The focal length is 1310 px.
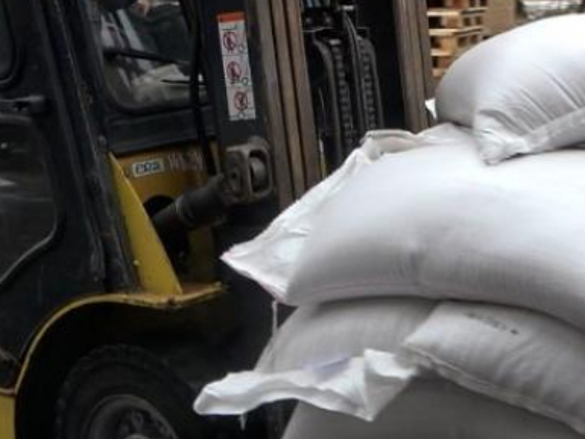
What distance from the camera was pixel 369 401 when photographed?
241 cm

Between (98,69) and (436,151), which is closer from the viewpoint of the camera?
(436,151)

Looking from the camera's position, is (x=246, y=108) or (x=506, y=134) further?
(x=246, y=108)

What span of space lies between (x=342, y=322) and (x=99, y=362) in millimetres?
961

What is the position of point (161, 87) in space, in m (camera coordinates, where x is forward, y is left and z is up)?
(3.54, 0.35, 0.36)

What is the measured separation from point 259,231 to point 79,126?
0.52m

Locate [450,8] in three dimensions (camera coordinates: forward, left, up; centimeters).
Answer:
(994, -121, 162)

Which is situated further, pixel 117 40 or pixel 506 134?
pixel 117 40

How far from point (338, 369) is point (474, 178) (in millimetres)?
463

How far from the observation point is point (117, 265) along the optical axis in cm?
331

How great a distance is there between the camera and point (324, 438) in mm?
2678

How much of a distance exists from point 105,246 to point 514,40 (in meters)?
1.15

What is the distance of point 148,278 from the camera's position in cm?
330

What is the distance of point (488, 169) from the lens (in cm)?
260

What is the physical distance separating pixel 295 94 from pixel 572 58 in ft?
2.60

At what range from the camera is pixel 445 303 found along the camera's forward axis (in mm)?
2507

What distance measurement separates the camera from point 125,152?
3.37 m

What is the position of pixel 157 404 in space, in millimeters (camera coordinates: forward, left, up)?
(3283, 335, -459)

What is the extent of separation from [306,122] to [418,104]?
67cm

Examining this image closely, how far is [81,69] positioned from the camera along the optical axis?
3323 mm

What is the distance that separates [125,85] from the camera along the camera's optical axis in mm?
3431
